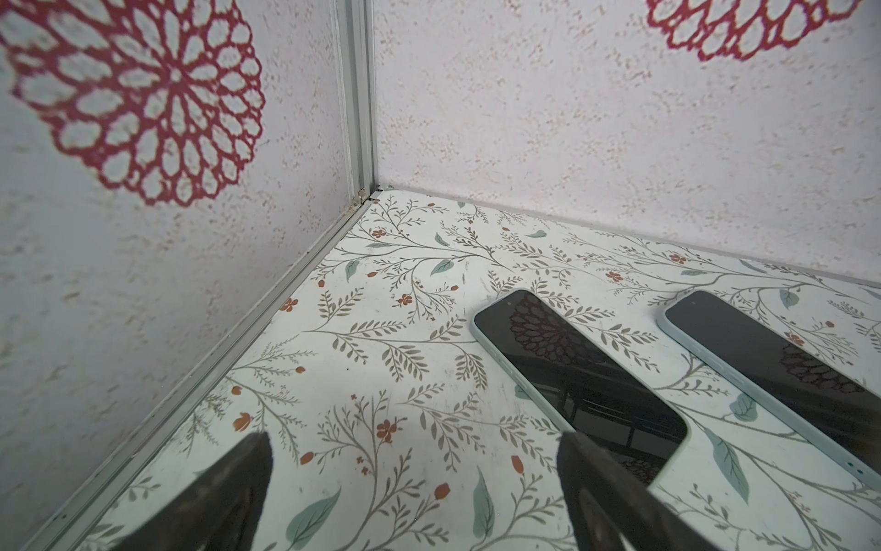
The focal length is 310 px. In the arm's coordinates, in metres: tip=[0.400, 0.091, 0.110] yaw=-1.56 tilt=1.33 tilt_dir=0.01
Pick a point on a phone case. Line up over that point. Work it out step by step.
Phone case: pixel (766, 400)
Spot straight below the gripper: (409, 542)
Error right in the picture ≈ 0.256 m
Error up in the picture ≈ 0.071 m
Picture right, in the arm's axes = (cos(yaw), sin(yaw)) = (cos(-1.56), sin(-1.56)) = (0.011, -1.000)
Picture up, in the arm's axes = (-sin(yaw), cos(yaw)) = (1.000, 0.011)
Move = error right × picture right + error up × picture up = 0.256 × (0.011, -1.000) + 0.071 × (1.000, 0.011) = (0.074, -0.255) m
Target = tip + move = (0.400, 0.091) + (0.074, -0.255) = (0.474, -0.164) m
Length of the move = √(0.074² + (-0.255)²) = 0.266 m
Already lined up (within 0.02 m)? 0.266 ≥ 0.02, so no
